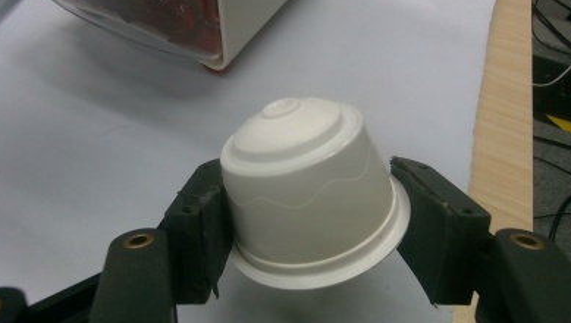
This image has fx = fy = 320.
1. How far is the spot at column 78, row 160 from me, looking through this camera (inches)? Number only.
5.7
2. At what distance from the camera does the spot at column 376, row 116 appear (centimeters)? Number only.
17.1
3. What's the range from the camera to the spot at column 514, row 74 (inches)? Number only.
8.8
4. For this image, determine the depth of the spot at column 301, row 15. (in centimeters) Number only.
21.3
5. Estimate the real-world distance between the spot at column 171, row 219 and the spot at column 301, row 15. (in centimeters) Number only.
18.5
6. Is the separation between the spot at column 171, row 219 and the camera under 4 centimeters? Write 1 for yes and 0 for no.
0
